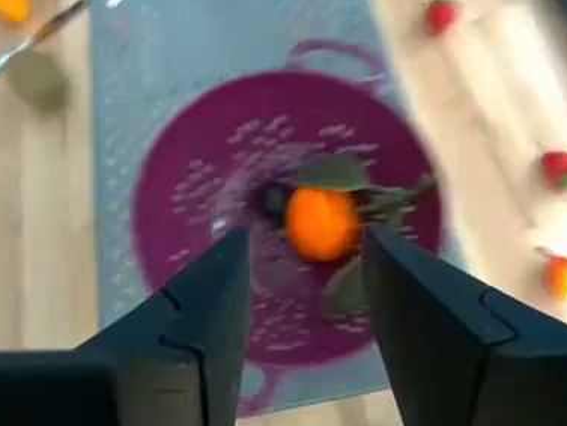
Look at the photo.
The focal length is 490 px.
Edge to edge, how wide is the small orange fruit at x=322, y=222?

approx. 3.8 cm

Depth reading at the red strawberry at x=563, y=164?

approx. 42.4 cm

